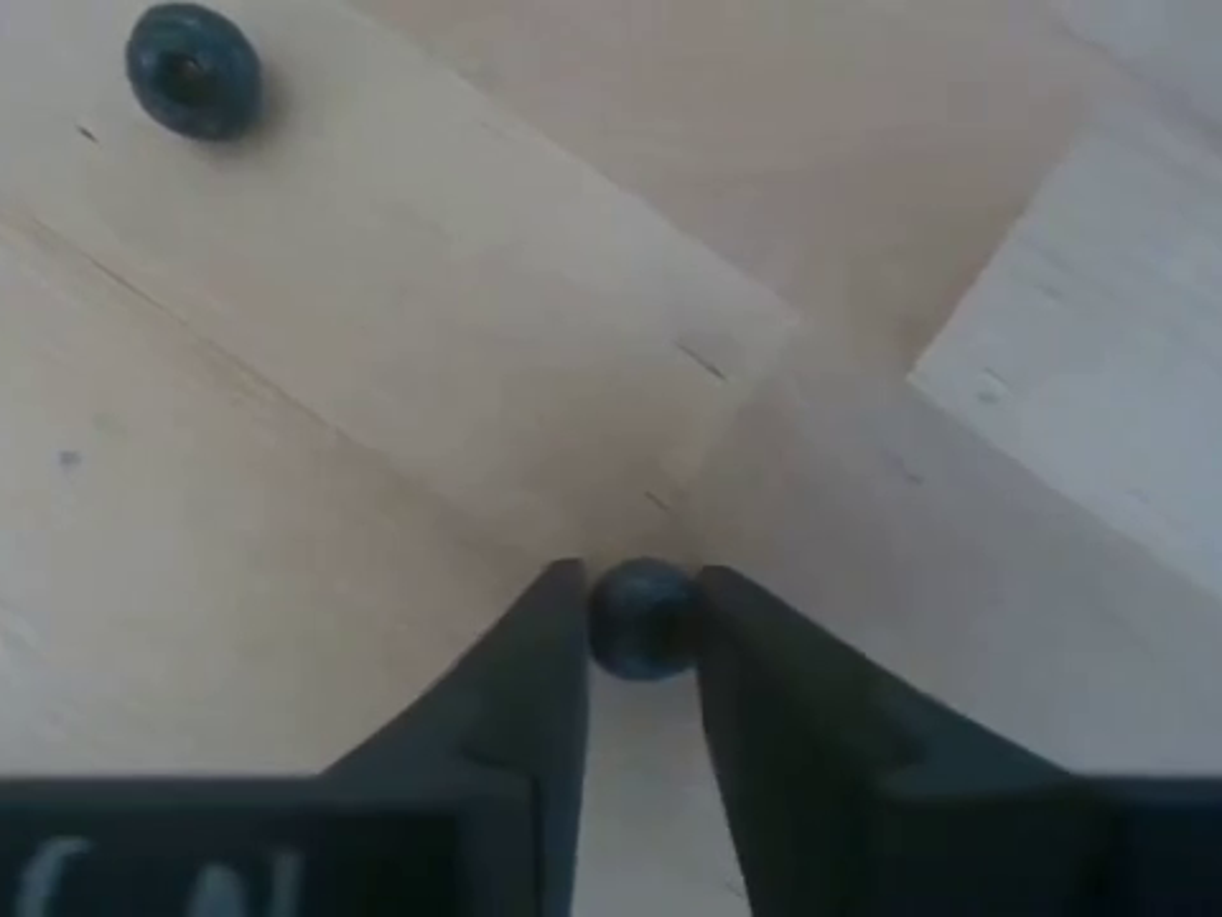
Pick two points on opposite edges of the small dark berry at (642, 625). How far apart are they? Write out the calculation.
Physical size ≈ 1.5 cm
Opposite edges: (642, 559), (642, 681)
Apparent size = 681 − 559 = 122 px
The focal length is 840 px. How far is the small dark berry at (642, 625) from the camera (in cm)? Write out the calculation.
Distance from the camera = focal length × physical size / apparent size = 840 × 1.5 / 122 = 10.3 cm
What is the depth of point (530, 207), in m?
0.104
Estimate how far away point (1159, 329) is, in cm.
9.9
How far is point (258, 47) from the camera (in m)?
0.105
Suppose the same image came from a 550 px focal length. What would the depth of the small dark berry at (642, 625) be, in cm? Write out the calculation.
Distance from the camera = focal length × physical size / apparent size = 550 × 1.5 / 122 = 6.8 cm
